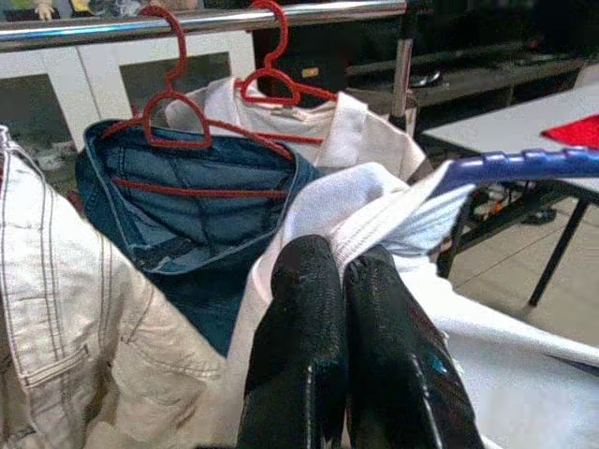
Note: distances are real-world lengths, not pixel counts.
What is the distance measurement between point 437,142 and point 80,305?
0.578 meters

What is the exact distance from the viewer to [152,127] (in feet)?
1.464

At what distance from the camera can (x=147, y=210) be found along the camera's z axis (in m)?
0.496

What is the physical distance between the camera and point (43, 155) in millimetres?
821

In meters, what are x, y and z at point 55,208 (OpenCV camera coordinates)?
(-0.207, -0.016, 0.319)

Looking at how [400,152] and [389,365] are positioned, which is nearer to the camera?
[389,365]

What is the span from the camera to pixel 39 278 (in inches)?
12.24

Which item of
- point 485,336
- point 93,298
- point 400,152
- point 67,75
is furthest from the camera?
point 67,75

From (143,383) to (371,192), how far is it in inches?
15.90

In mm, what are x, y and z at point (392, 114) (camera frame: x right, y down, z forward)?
(148, -185, 630)

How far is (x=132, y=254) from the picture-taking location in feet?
1.436

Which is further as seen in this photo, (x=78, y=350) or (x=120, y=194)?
(x=120, y=194)

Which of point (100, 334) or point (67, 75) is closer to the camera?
point (100, 334)

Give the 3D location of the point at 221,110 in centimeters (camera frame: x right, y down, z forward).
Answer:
(-10.3, -14.7, 48.2)

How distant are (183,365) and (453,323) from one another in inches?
14.26

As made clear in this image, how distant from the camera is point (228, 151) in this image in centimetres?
43.9

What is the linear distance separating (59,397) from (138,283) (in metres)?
0.137

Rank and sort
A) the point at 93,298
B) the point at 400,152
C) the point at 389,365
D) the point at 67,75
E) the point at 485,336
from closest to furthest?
the point at 389,365, the point at 485,336, the point at 93,298, the point at 400,152, the point at 67,75

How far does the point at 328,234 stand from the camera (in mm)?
96

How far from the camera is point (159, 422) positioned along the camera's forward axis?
0.453m

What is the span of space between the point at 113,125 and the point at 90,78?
400 mm

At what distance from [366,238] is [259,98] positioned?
425 millimetres

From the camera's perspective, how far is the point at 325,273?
0.076 meters
